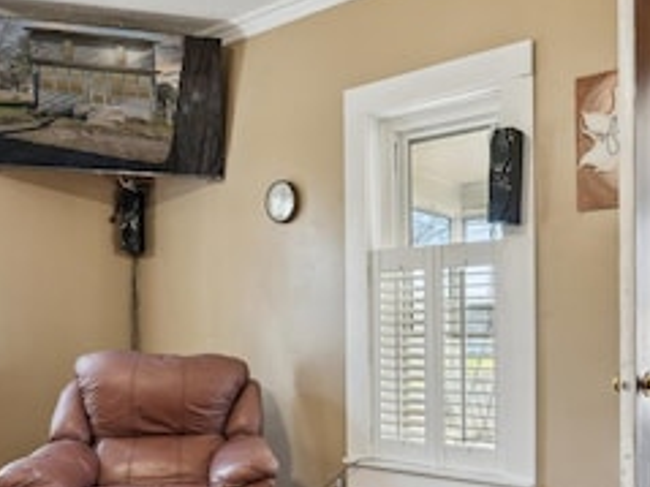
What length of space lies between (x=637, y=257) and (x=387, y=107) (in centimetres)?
189

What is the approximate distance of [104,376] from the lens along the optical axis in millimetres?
3471

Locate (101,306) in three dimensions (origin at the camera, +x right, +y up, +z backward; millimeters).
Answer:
(-1260, -402, -4423)

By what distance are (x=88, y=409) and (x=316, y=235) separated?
1.34 m

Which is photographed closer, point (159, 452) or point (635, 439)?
point (635, 439)

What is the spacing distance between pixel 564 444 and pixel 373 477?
0.99m

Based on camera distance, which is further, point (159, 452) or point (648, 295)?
point (159, 452)

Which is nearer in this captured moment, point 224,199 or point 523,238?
point 523,238

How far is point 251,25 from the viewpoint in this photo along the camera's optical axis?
4059mm

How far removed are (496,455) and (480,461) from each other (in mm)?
89

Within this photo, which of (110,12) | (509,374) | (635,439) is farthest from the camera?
(110,12)

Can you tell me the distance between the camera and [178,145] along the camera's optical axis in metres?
4.11

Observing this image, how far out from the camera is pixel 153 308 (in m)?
4.48

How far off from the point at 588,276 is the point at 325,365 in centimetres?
144

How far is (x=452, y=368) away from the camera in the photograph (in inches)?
119

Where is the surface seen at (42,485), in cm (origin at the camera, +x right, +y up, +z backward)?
(-101, -90, -269)

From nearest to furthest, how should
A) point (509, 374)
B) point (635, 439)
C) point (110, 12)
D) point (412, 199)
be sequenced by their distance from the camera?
point (635, 439), point (509, 374), point (412, 199), point (110, 12)

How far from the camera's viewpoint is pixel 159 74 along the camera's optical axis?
13.4ft

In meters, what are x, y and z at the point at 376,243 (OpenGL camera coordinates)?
(0.26, -0.02, -3.41)

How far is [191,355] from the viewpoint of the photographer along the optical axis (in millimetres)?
3866

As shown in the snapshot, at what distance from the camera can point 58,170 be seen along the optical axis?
4.09 metres

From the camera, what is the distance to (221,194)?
415cm

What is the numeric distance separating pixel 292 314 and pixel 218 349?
58 centimetres
